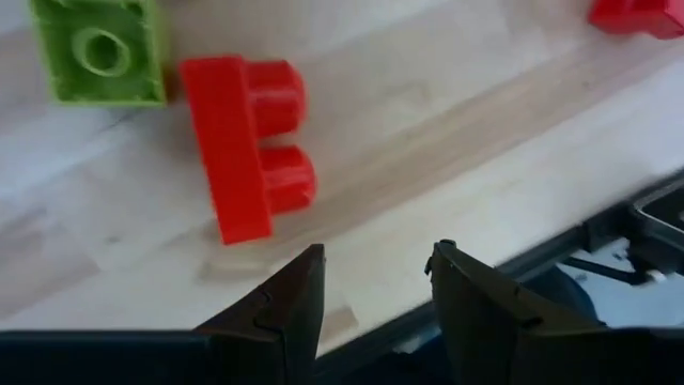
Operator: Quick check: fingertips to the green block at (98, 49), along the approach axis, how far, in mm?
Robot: 19 millimeters.
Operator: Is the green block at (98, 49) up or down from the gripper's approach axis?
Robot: Up.
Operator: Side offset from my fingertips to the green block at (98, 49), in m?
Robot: 0.087 meters left.
